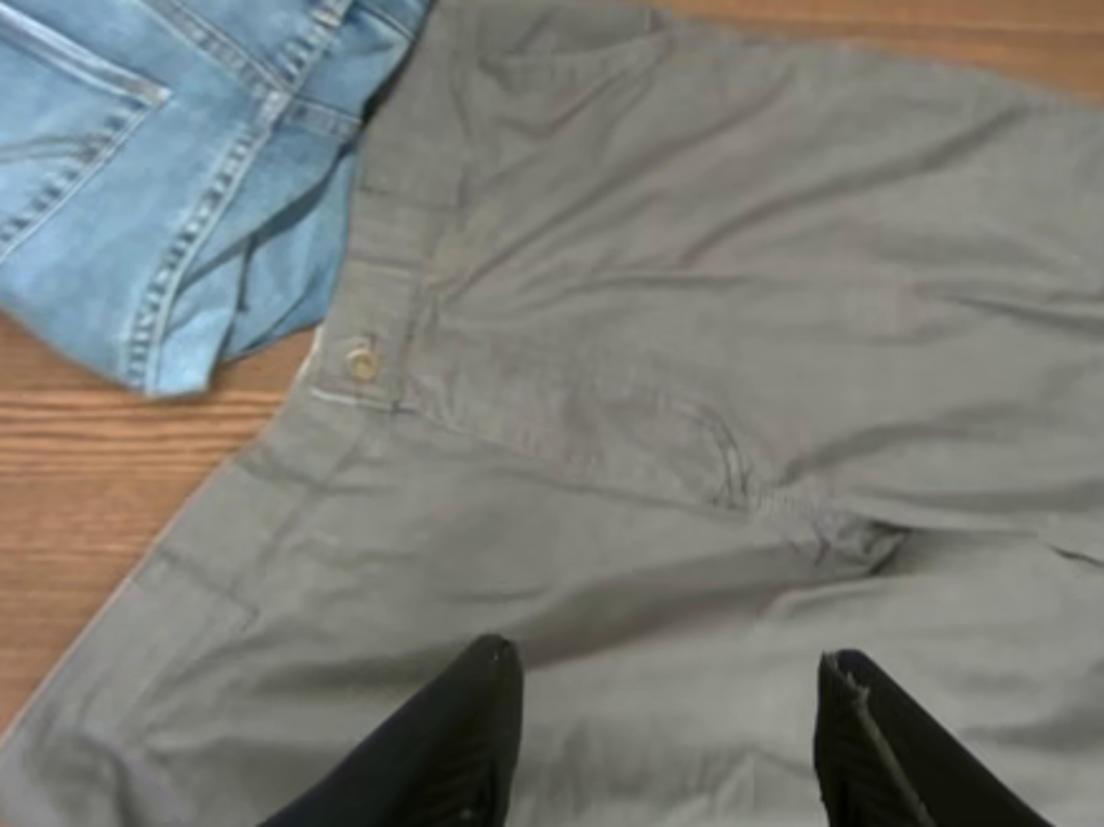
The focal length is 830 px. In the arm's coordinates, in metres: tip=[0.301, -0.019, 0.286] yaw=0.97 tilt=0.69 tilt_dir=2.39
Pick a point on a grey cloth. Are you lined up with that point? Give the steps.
Grey cloth: at (805, 371)
Where the gripper would land if lowered vertically: (588, 597)
Offset right in the picture ≈ 0.105 m
Offset up in the picture ≈ 0.112 m
Picture right, in the arm's axes = (cos(yaw), sin(yaw)) = (cos(0.97), sin(0.97)) = (0.565, 0.825)
Picture up, in the arm's axes = (-sin(yaw), cos(yaw)) = (-0.825, 0.565)
Move = offset right * picture right + offset up * picture up = 0.105 * (0.565, 0.825) + 0.112 * (-0.825, 0.565) = (-0.033, 0.150) m
Target = tip + move = (0.301, -0.019) + (-0.033, 0.150) = (0.268, 0.131) m
Distance to move = sqrt((-0.033)^2 + 0.150^2) = 0.154 m
Lined up (within 0.02 m)? 0.154 >= 0.02, so no
